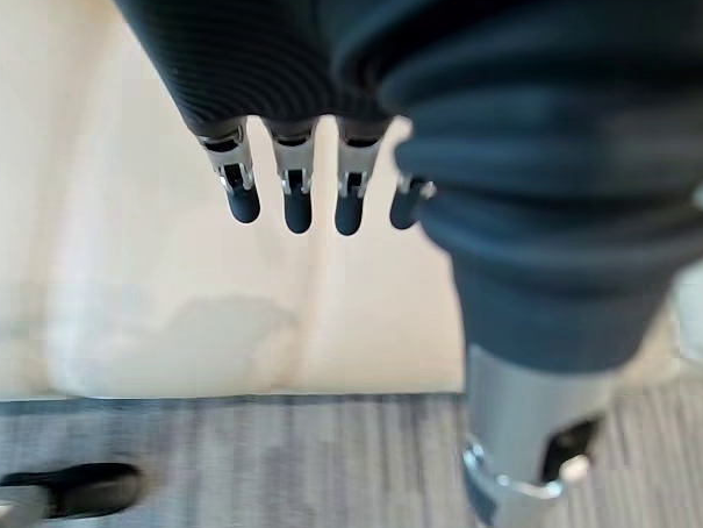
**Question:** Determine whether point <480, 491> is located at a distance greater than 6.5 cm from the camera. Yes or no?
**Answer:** yes

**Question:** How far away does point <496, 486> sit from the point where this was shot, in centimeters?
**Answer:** 8.2 cm from the camera.

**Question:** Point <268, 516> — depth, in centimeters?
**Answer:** Its depth is about 53.5 cm.

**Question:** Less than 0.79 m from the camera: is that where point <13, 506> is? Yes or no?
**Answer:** yes

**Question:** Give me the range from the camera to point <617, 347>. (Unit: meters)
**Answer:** About 0.061 m.

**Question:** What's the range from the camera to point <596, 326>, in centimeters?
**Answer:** 5.8 cm, roughly.

